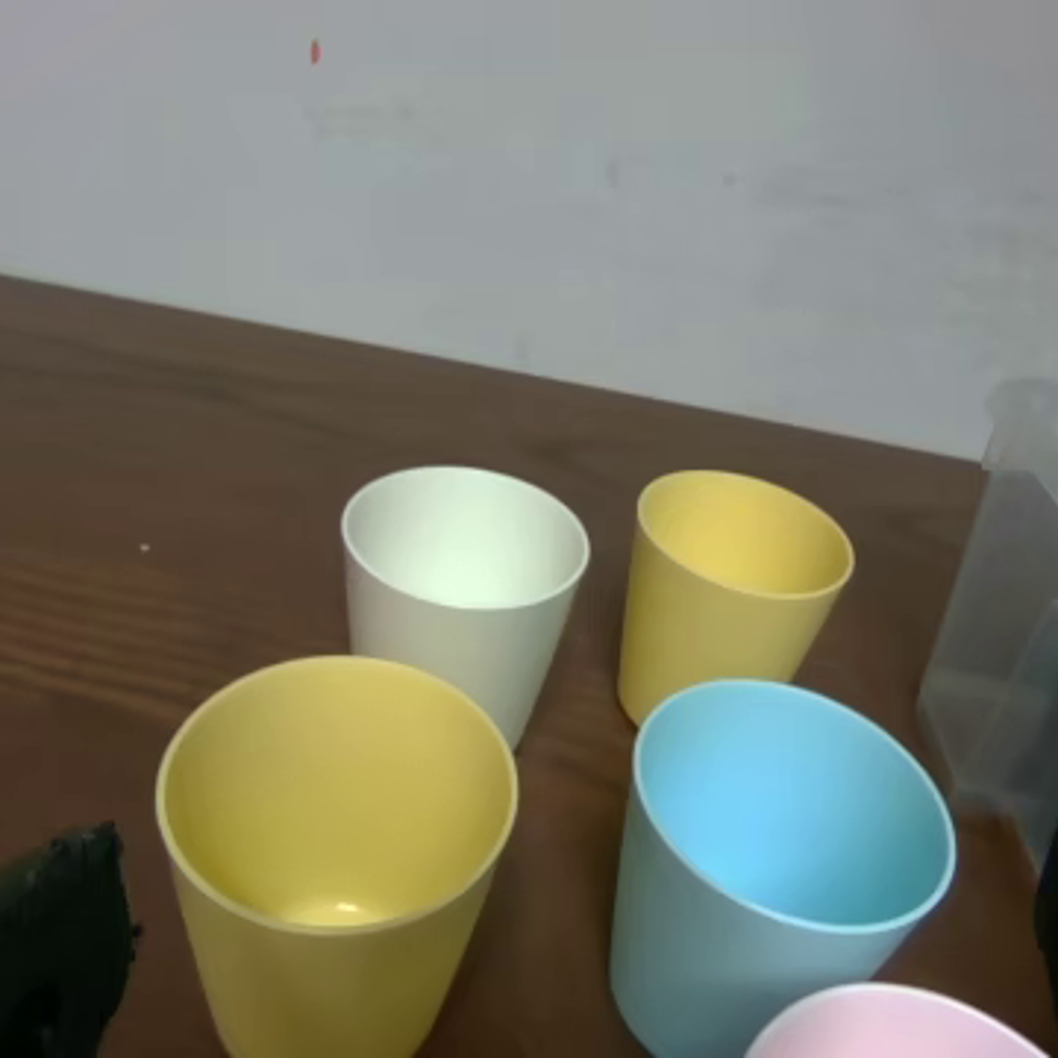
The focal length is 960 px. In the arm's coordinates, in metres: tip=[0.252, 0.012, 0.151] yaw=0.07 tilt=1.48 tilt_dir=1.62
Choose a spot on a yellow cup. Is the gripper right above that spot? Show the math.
Yellow cup: at (739, 553)
Going straight down, the gripper lands: below the image
Error right in the image ≈ 0.089 m
Error up in the image ≈ 0.243 m
Image right, in the arm's axes = (cos(yaw), sin(yaw)) = (cos(0.07), sin(0.07)) = (0.998, 0.070)
Image up, in the arm's axes = (-sin(yaw), cos(yaw)) = (-0.070, 0.998)
Move = error right · image right + error up · image up = 0.089 · (0.998, 0.070) + 0.243 · (-0.070, 0.998) = (0.072, 0.249) m
New position = tip + move = (0.252, 0.012) + (0.072, 0.249) = (0.324, 0.261) m
Distance to move = √(0.072² + 0.249²) = 0.259 m
Lined up (within 0.02 m)? 0.259 ≥ 0.02, so no
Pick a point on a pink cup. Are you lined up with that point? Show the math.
Pink cup: at (900, 1012)
Going straight down, the gripper lands: below the image
Error right in the image ≈ 0.084 m
Error up in the image ≈ 0.045 m
Image right, in the arm's axes = (cos(yaw), sin(yaw)) = (cos(0.07), sin(0.07)) = (0.998, 0.070)
Image up, in the arm's axes = (-sin(yaw), cos(yaw)) = (-0.070, 0.998)
Move = error right · image right + error up · image up = 0.084 · (0.998, 0.070) + 0.045 · (-0.070, 0.998) = (0.081, 0.051) m
New position = tip + move = (0.252, 0.012) + (0.081, 0.051) = (0.333, 0.063) m
Distance to move = √(0.081² + 0.051²) = 0.096 m
Lined up (within 0.02 m)? 0.096 ≥ 0.02, so no
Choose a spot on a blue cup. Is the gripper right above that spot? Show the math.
Blue cup: at (789, 839)
Going straight down, the gripper lands: below the image
Error right in the image ≈ 0.090 m
Error up in the image ≈ 0.121 m
Image right, in the arm's axes = (cos(yaw), sin(yaw)) = (cos(0.07), sin(0.07)) = (0.998, 0.070)
Image up, in the arm's axes = (-sin(yaw), cos(yaw)) = (-0.070, 0.998)
Move = error right · image right + error up · image up = 0.090 · (0.998, 0.070) + 0.121 · (-0.070, 0.998) = (0.081, 0.127) m
New position = tip + move = (0.252, 0.012) + (0.081, 0.127) = (0.333, 0.139) m
Distance to move = √(0.081² + 0.127²) = 0.151 m
Lined up (within 0.02 m)? 0.151 ≥ 0.02, so no
